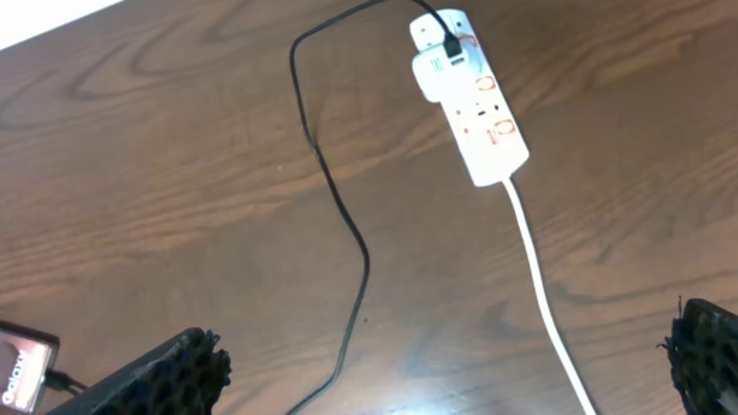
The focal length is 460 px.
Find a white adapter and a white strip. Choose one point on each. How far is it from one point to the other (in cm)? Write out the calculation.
White adapter: at (456, 80), depth: about 47.3 cm
White strip: at (507, 183), depth: about 49.1 cm
Difference across the image: about 12.0 cm
Depth difference = 49.1 - 47.3 = 1.8 cm
Straight-line distance = sqrt(difference across the image^2 + depth difference^2) = sqrt(12.0^2 + 1.8^2) = 12.1 cm
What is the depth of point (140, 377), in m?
0.071
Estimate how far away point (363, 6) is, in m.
0.565
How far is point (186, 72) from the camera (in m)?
0.576
